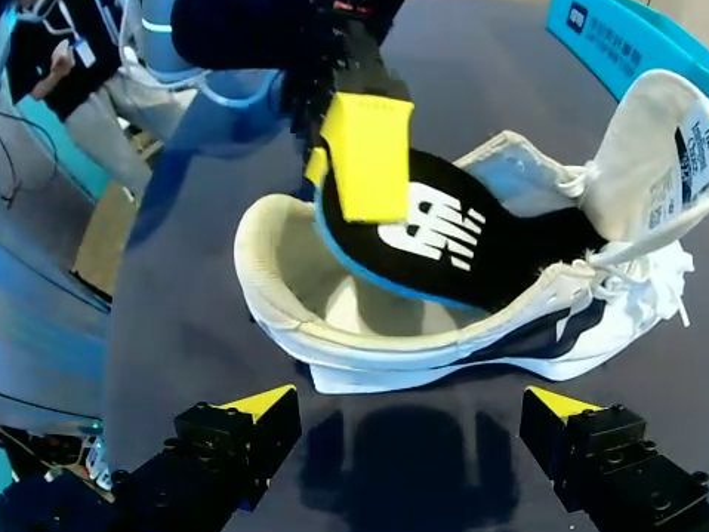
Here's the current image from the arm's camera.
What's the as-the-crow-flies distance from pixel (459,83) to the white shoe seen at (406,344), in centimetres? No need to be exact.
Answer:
34 centimetres
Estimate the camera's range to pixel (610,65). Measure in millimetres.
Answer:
266 millimetres
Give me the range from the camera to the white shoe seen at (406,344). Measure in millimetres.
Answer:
110 millimetres
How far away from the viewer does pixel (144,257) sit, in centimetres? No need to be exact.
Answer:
27 centimetres
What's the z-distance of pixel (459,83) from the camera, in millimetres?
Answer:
313 millimetres
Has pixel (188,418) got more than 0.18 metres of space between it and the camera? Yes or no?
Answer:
no
